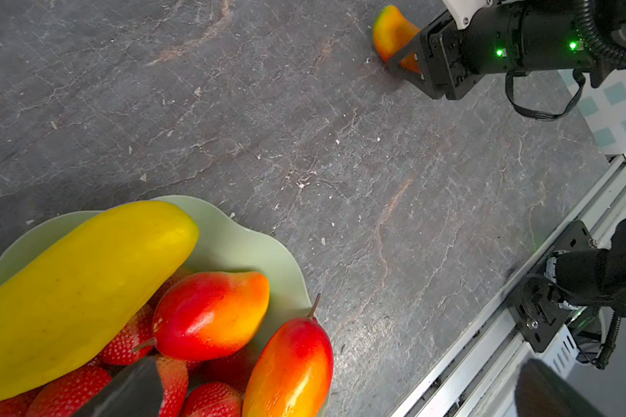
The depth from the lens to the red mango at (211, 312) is 21.3 centimeters.
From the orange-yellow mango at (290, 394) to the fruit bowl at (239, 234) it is 10.0 centimeters.
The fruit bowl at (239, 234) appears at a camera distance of 25.1 centimeters.
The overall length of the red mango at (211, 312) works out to 6.9 centimeters.
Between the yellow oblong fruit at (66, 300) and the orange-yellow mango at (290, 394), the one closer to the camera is the yellow oblong fruit.
